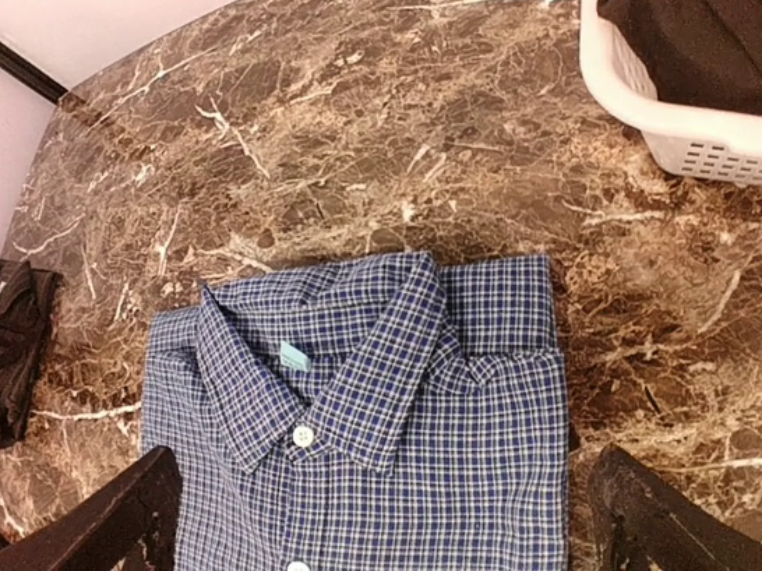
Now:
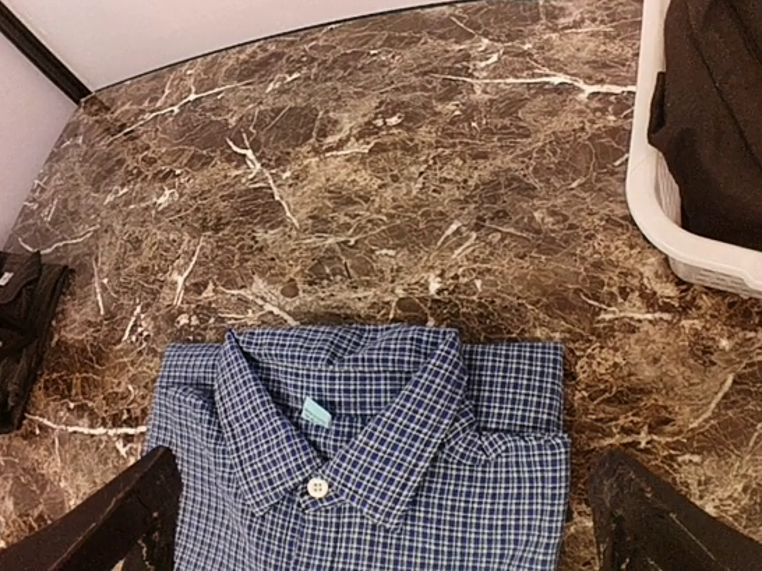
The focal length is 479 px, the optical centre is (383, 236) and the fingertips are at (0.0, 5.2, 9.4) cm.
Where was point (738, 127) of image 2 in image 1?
out of view
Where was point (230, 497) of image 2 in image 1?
[221, 458]
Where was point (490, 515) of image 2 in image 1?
[486, 448]
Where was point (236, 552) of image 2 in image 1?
[233, 515]
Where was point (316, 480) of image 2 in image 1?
[300, 429]
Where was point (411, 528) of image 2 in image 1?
[403, 470]
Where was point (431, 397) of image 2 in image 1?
[408, 324]
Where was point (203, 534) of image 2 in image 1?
[201, 501]
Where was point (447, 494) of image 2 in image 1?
[438, 429]
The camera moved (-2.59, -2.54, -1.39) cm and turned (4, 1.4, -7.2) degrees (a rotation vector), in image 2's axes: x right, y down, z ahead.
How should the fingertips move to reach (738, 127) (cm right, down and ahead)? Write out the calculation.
Match in image 1: out of view, so can't triangulate
Depth ≈ 19.2 cm
Right of the camera ≈ 18.0 cm
Down from the camera ≈ -5.5 cm
Offset = (right, down, depth) − fingertips = (18.0, -5.5, 19.2) − (0.0, 5.2, 9.4) = (18.0, -10.7, 9.8) cm
Would the fingertips close on that exact spot? no
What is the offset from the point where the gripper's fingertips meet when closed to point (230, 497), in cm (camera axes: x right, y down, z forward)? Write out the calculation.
Match in image 1: (221, 458)
Lens distortion: large, but it has little effect on this depth
Corrected for the turn = (221, 458) rotated by (-4, -1.4, 7.2) degrees = (172, 478)
Parallax in x = 172 − 230 = -58 px
Pixels from centre = 172 − 383 = -211 px
Depth = (focal length × move right − pixels from centre × move ahead) / parallax = (479 × (-2.59) − (-211) × (-1.39)) / (-58) = (-1240.61 − 293.29) / (-58) = -1533.9 / (-58) = 26.4 cm
Right of the camera ≈ -9.8 cm
Down from the camera ≈ 16.7 cm
Offset = (right, down, depth) − fingertips = (-9.8, 16.7, 26.4) − (0.0, 5.2, 9.4) = (-9.8, 11.5, 17.0) cm
Would the fingertips close on that exact spot? no
